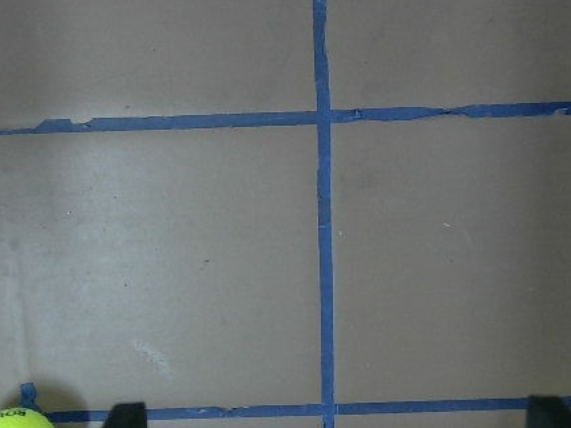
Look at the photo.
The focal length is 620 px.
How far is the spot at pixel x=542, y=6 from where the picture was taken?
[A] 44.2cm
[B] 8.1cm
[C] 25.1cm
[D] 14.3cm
A
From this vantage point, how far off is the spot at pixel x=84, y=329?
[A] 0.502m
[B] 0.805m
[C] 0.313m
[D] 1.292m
A
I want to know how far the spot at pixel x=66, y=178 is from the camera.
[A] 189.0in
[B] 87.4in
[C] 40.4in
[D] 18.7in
D
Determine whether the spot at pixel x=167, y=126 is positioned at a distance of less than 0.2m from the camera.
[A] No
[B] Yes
A
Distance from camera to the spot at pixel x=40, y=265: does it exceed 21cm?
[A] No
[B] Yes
B
